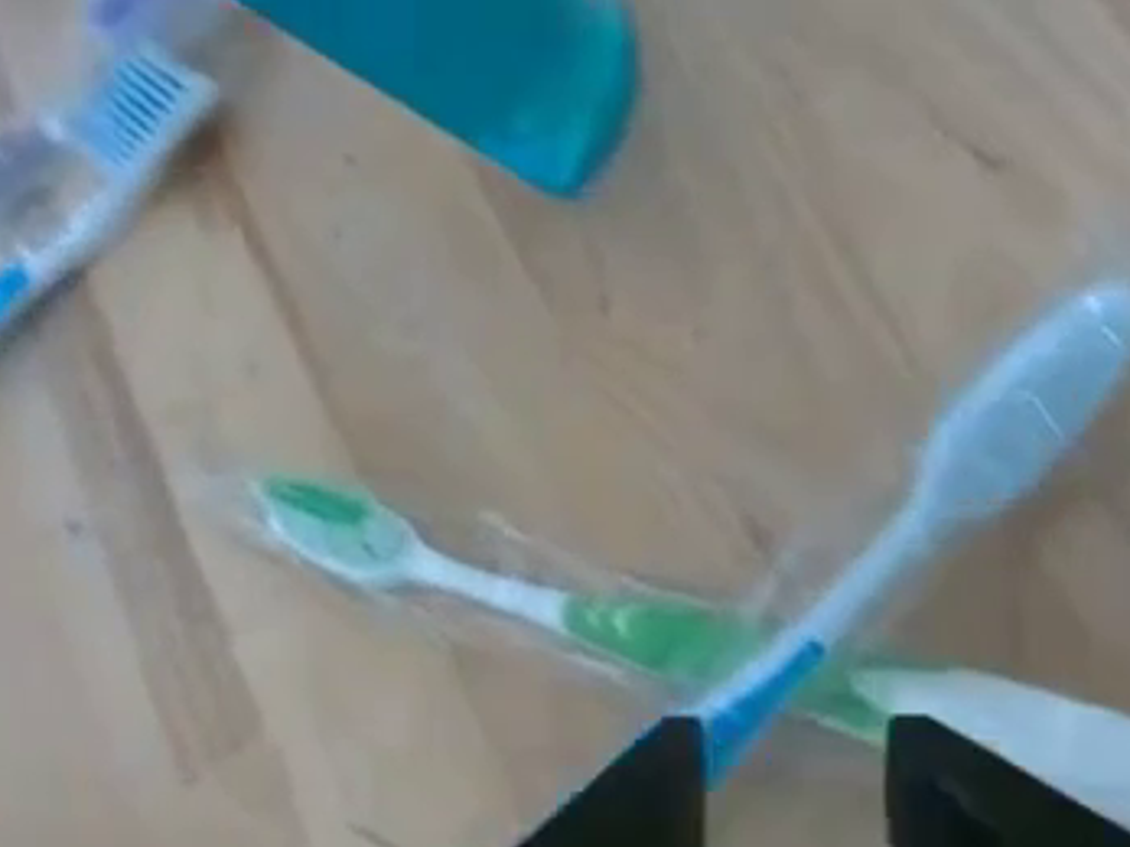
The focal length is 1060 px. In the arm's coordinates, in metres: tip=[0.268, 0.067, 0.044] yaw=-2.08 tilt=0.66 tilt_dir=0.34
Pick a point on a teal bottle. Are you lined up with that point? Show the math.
Teal bottle: at (444, 63)
Going straight down, the gripper lands at: (922, 722)
Error right in the picture ~ -0.051 m
Error up in the picture ~ 0.088 m
Picture right, in the arm's axes = (cos(yaw), sin(yaw)) = (cos(-2.08), sin(-2.08)) = (-0.487, -0.873)
Picture up, in the arm's axes = (-sin(yaw), cos(yaw)) = (0.873, -0.487)
Move = error right * picture right + error up * picture up = -0.051 * (-0.487, -0.873) + 0.088 * (0.873, -0.487) = (0.102, 0.002) m
Target = tip + move = (0.268, 0.067) + (0.102, 0.002) = (0.370, 0.069) m
Distance to move = sqrt(0.102**2 + 0.002**2) = 0.102 m
Lined up (within 0.02 m)? 0.102 >= 0.02, so no
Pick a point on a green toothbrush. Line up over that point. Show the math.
Green toothbrush: at (620, 623)
Going straight down, the gripper lands at: (922, 722)
Error right in the picture ~ -0.048 m
Error up in the picture ~ 0.013 m
Picture right, in the arm's axes = (cos(yaw), sin(yaw)) = (cos(-2.08), sin(-2.08)) = (-0.487, -0.873)
Picture up, in the arm's axes = (-sin(yaw), cos(yaw)) = (0.873, -0.487)
Move = error right * picture right + error up * picture up = -0.048 * (-0.487, -0.873) + 0.013 * (0.873, -0.487) = (0.035, 0.036) m
Target = tip + move = (0.268, 0.067) + (0.035, 0.036) = (0.303, 0.103) m
Distance to move = sqrt(0.035**2 + 0.036**2) = 0.050 m
Lined up before the move (within 0.02 m)? 0.050 >= 0.02, so no
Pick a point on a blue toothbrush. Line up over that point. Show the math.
Blue toothbrush: at (900, 568)
Going straight down, the gripper lands at: (922, 722)
Error right in the picture ~ -0.003 m
Error up in the picture ~ 0.021 m
Picture right, in the arm's axes = (cos(yaw), sin(yaw)) = (cos(-2.08), sin(-2.08)) = (-0.487, -0.873)
Picture up, in the arm's axes = (-sin(yaw), cos(yaw)) = (0.873, -0.487)
Move = error right * picture right + error up * picture up = -0.003 * (-0.487, -0.873) + 0.021 * (0.873, -0.487) = (0.020, -0.008) m
Target = tip + move = (0.268, 0.067) + (0.020, -0.008) = (0.288, 0.059) m
Distance to move = sqrt(0.020**2 + (-0.008)**2) = 0.022 m
Lined up before the move (within 0.02 m)? 0.022 >= 0.02, so no
